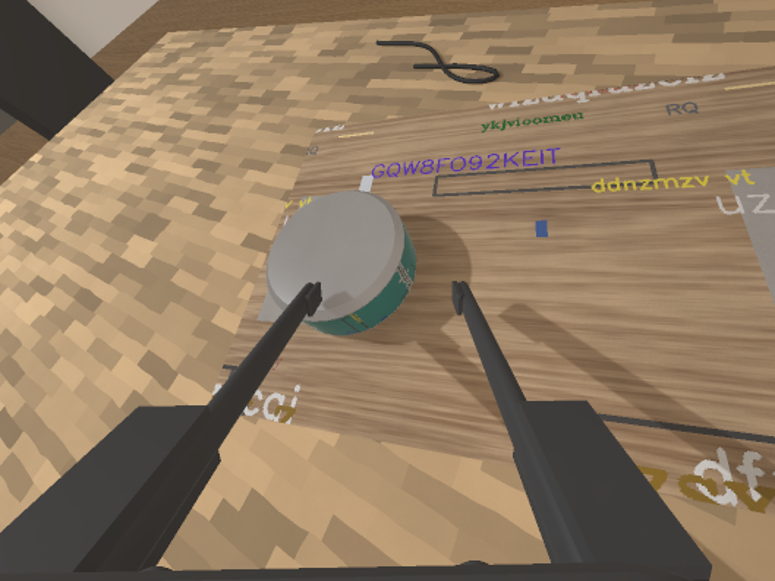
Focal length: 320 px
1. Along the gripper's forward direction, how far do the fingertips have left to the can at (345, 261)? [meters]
0.016 m in the pointing direction.
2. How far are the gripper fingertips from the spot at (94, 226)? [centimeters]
Around 34.6 cm, I'd say.
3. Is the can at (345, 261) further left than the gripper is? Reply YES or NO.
YES
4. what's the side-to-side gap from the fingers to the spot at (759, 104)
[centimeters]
Around 21.7 cm to the right.
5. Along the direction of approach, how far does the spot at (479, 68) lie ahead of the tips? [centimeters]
It's 15.8 cm.
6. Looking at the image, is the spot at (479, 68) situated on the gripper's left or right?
Hmm, right.
